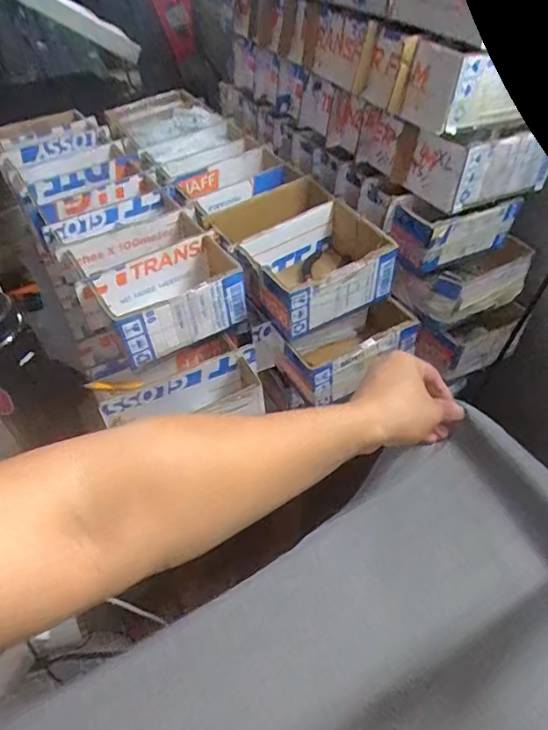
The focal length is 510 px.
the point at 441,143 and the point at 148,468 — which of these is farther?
the point at 441,143

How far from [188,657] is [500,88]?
1.943 feet

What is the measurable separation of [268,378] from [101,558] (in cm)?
46.9

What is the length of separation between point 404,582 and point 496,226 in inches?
18.21

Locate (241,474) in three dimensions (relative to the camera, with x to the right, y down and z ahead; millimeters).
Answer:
(-20, 70, 323)

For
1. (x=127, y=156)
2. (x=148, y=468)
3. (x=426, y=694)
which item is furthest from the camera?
(x=127, y=156)

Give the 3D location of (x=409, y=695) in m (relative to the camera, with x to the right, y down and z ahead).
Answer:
(0.097, 0.238, 0.364)

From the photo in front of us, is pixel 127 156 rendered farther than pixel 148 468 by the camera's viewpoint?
Yes

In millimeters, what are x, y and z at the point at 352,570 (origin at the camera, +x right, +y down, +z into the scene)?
(67, 174, 430)

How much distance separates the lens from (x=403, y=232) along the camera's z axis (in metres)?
0.646

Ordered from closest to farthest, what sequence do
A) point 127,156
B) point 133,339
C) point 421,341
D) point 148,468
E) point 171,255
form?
point 148,468
point 133,339
point 171,255
point 421,341
point 127,156

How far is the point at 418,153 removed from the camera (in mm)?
592

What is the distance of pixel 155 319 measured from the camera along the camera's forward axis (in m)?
0.534

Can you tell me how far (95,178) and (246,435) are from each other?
0.616 metres

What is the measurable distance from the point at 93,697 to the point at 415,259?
1.824 feet

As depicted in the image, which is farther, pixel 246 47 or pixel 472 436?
pixel 246 47

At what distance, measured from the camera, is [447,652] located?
0.381 m

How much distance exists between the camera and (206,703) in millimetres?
371

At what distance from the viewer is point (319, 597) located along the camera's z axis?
416 mm

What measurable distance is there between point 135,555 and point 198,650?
0.560ft

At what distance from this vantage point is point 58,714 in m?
0.368

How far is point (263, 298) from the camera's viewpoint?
597 millimetres

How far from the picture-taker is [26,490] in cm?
24.4
